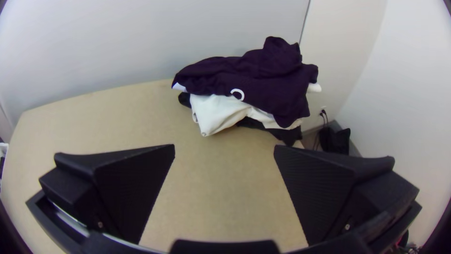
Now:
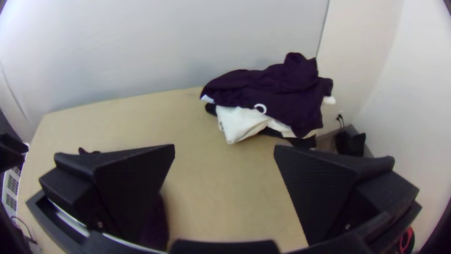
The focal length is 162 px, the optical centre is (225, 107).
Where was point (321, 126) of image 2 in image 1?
[307, 115]
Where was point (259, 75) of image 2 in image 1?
[236, 59]
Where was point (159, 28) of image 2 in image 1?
[133, 17]
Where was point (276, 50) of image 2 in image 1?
[255, 40]
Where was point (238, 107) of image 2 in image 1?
[213, 95]
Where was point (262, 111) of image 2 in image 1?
[239, 98]
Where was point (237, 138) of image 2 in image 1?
[213, 129]
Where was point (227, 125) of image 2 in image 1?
[201, 115]
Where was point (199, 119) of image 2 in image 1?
[173, 112]
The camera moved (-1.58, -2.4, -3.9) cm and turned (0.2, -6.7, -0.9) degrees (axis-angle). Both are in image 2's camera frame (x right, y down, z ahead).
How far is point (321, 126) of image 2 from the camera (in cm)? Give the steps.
Match in image 1: (307, 115)
Lens distortion: too large to triangulate
Estimated depth ≈ 31.5 cm
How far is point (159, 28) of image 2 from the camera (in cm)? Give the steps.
Match in image 1: (133, 17)
Lens distortion: too large to triangulate
Estimated depth ≈ 45.7 cm
